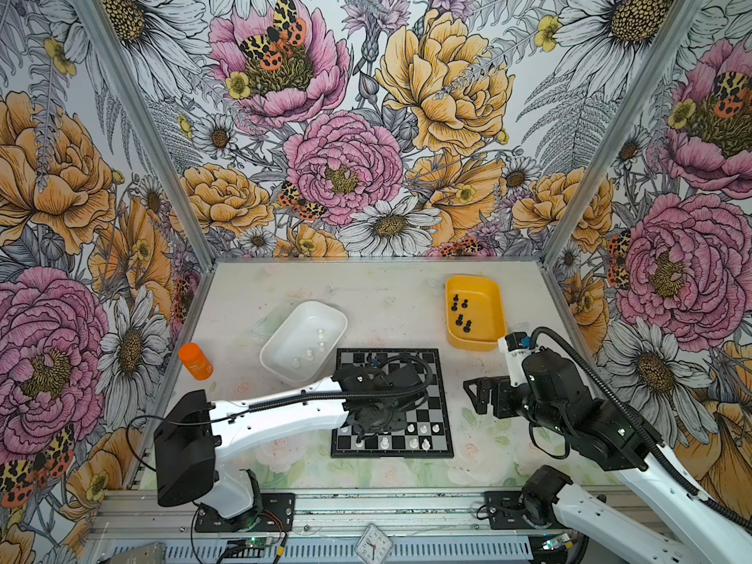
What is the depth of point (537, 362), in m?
0.534
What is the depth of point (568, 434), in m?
0.498
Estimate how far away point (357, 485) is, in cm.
78.7
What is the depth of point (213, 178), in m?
1.051
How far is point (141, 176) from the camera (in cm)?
92.1
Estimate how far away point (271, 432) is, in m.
0.461
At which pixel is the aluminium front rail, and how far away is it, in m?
(435, 513), 0.768 m
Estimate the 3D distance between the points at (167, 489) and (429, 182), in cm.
95.4
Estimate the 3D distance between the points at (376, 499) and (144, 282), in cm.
78.1
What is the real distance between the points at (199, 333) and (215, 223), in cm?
37.0
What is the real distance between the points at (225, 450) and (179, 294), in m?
0.821
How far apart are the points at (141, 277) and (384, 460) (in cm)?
75.5
